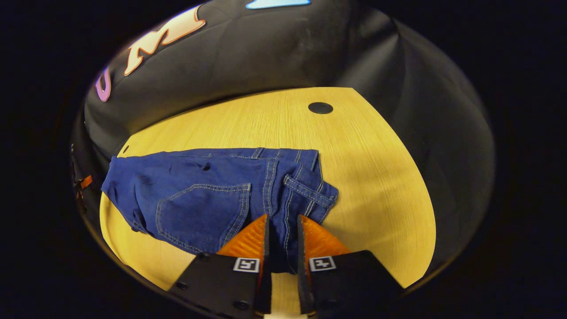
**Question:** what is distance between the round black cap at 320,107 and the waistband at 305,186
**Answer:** The 3D distance between the round black cap at 320,107 and the waistband at 305,186 comes to 23 cm.

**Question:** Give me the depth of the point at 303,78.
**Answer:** From the lens, the point at 303,78 is about 34 cm away.

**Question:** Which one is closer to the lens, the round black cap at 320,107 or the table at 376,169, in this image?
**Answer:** When the round black cap at 320,107 and the table at 376,169 are compared by distance to the camera, the closer is the table.

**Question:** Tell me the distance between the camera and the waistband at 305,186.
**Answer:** The distance from the camera to the waistband at 305,186 is 16 cm.

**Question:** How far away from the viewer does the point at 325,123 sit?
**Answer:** The camera sees the point at 325,123 at a depth of 26 cm.

